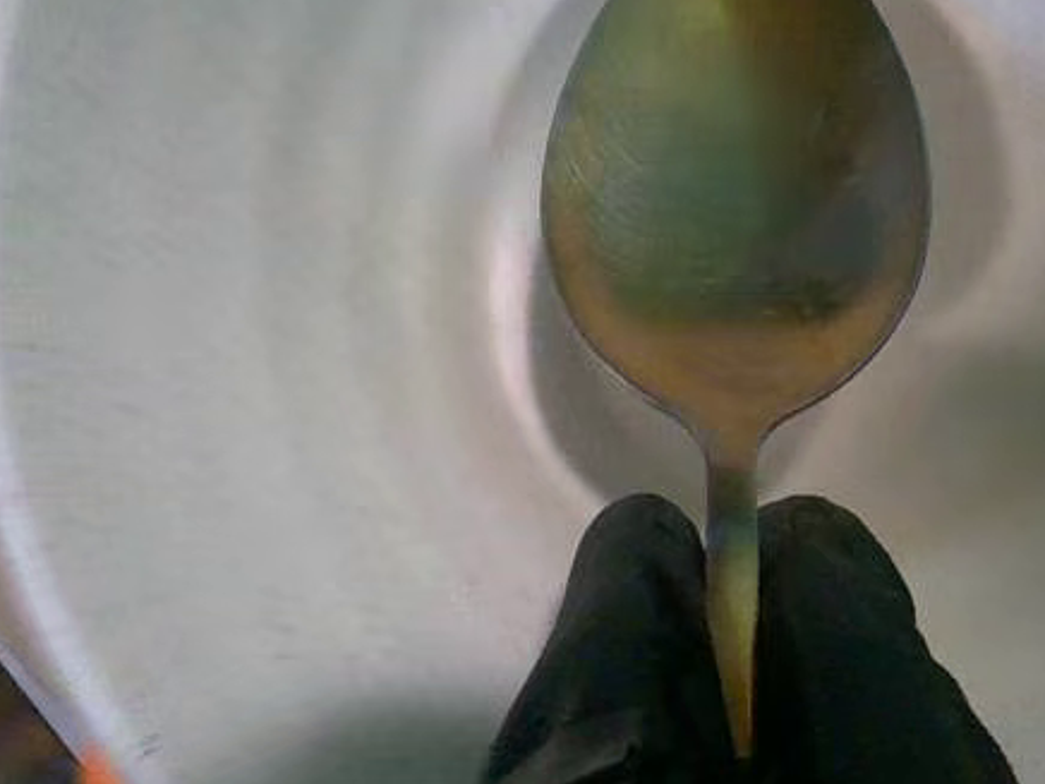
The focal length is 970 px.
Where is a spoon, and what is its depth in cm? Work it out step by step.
Position in the image: (734, 178)
Opposite edges: (552, 259), (859, 367)
Size in pixels = sqrt((859 - 552)^2 + (367 - 259)^2) = 325 px
True size: about 3.8 cm
Distance from the camera = focal length * true size / size in pixels = 970 * 3.8 / 325 = 11.3 cm
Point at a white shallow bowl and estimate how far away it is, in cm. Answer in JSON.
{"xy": [288, 444], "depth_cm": 12.9}
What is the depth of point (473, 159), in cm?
13.2
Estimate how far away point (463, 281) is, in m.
0.133
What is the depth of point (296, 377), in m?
0.130
